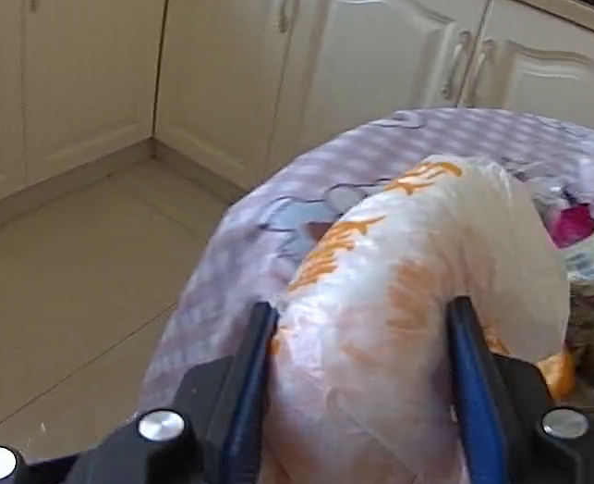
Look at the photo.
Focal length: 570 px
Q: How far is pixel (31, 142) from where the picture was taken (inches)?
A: Roughly 49.6 inches.
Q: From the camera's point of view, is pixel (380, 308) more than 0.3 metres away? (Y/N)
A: N.
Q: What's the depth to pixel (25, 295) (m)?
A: Roughly 1.158 metres.
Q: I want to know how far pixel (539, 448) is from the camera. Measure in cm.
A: Roughly 8.0 centimetres.
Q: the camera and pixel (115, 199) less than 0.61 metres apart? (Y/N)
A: N.
